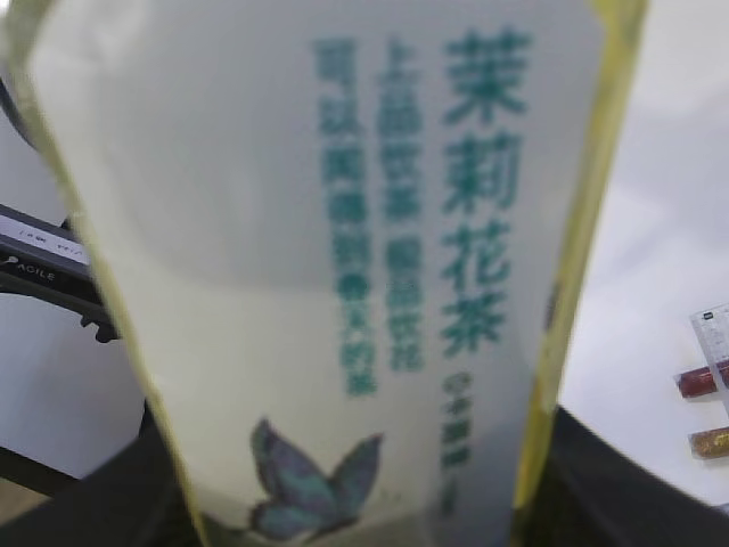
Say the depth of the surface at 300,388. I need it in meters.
0.063 meters

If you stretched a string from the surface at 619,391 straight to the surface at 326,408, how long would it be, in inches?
14.4 inches

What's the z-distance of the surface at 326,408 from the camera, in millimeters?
64 millimeters

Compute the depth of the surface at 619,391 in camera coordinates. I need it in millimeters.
377 millimeters

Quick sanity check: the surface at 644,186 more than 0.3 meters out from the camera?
yes

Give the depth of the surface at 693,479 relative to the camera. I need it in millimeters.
317 millimeters

